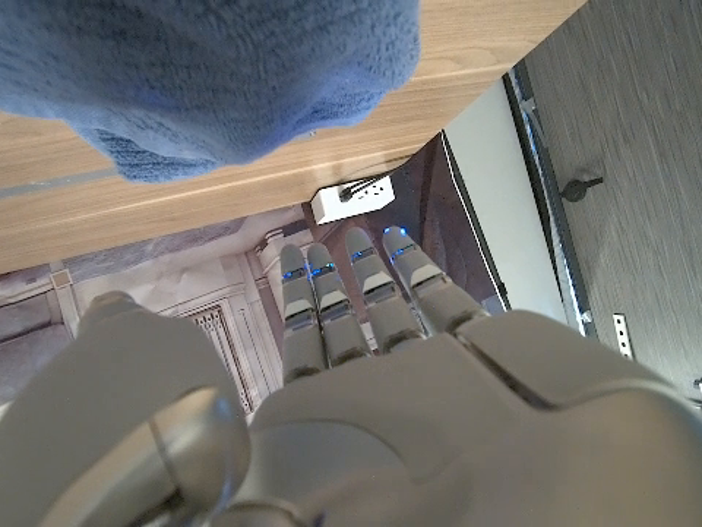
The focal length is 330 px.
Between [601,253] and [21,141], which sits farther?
[601,253]

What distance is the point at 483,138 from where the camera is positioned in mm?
1734

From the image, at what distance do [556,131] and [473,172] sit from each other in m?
0.349

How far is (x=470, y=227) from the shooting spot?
748 millimetres

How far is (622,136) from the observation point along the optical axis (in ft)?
4.689

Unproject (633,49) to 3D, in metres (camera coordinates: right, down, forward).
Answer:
(0.974, -0.689, 1.326)

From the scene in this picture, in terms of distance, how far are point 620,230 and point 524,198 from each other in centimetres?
39.9

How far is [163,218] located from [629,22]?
166.1 cm

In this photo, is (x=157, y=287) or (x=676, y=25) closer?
(x=157, y=287)

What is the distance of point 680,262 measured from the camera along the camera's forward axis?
4.577 ft

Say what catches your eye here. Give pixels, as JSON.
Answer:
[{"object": "towel", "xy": [158, 73]}]

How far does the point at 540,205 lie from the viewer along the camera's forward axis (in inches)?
70.57

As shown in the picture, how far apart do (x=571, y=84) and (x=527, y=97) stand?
0.602 feet

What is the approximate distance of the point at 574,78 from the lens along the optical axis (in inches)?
58.75

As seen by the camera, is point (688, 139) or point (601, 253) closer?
point (688, 139)

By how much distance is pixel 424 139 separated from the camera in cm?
52.7

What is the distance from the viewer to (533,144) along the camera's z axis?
5.559 feet

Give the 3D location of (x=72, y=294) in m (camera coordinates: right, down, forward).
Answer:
(-0.461, 0.048, 0.475)
